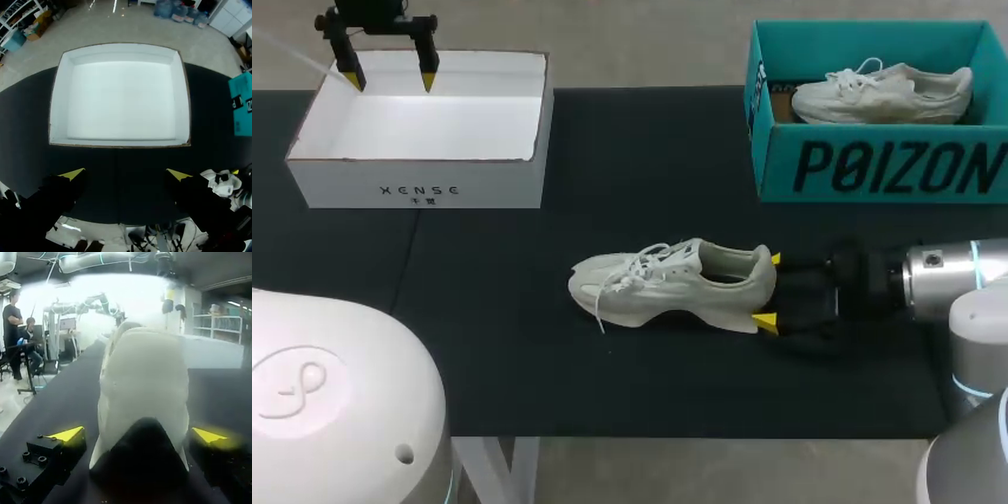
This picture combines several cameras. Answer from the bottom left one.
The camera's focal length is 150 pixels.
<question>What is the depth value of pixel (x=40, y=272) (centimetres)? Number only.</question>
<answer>320.7</answer>
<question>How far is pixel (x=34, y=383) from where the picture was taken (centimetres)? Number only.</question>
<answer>176.7</answer>
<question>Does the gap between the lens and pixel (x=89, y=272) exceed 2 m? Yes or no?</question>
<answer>yes</answer>
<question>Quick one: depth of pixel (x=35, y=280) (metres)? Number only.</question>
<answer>3.261</answer>
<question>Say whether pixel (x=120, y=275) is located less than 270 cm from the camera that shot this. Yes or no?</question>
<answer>no</answer>
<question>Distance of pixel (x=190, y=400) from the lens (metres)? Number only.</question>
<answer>0.246</answer>
